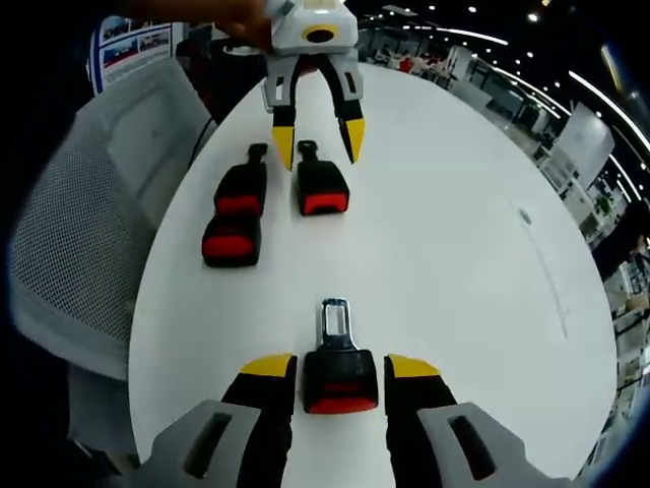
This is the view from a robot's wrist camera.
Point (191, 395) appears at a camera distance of 0.119 m.
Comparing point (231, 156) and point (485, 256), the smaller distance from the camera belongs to point (485, 256).
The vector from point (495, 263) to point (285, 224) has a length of 0.278 m.
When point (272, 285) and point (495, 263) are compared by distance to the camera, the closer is point (272, 285).
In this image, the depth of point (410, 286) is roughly 0.202 m.
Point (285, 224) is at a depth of 0.223 m.
